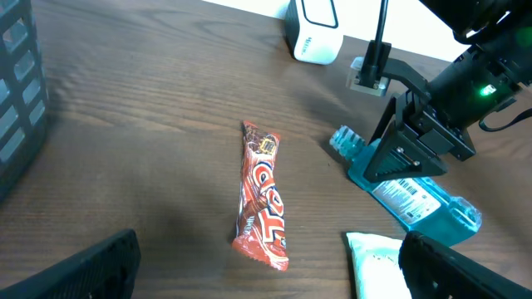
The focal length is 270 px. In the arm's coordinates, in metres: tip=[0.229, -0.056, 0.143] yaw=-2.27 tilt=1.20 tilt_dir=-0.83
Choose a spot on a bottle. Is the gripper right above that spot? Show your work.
Bottle: at (416, 199)
Going straight down, the gripper lands: below the image
Error right in the image ≈ 0.214 m
Error up in the image ≈ 0.122 m
Image right, in the arm's axes = (cos(yaw), sin(yaw)) = (cos(-2.27), sin(-2.27)) = (-0.644, -0.765)
Image up, in the arm's axes = (-sin(yaw), cos(yaw)) = (0.765, -0.644)
Move = error right × image right + error up × image up = 0.214 × (-0.644, -0.765) + 0.122 × (0.765, -0.644) = (-0.044, -0.242) m
Target = tip + move = (0.229, -0.056) + (-0.044, -0.242) = (0.185, -0.298) m
Distance to move = √((-0.044)² + (-0.242)²) = 0.246 m
Lined up (within 0.02 m)? 0.246 ≥ 0.02, so no
